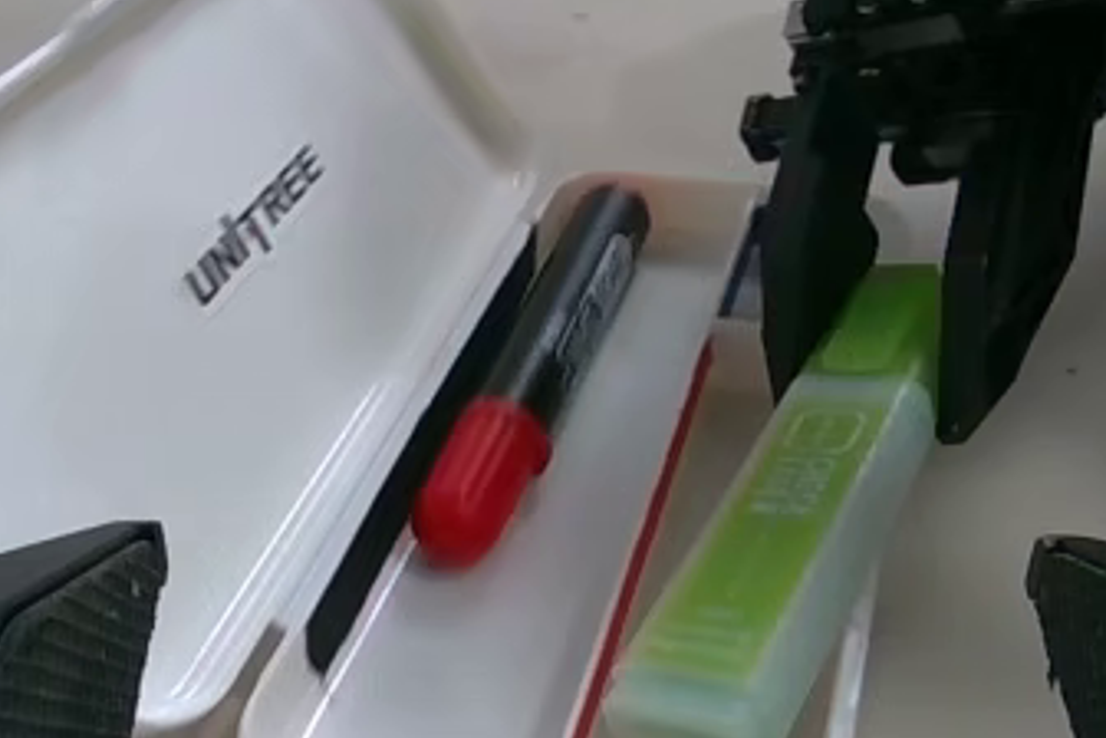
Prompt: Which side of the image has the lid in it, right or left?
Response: left

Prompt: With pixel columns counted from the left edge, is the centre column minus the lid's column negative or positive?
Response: positive

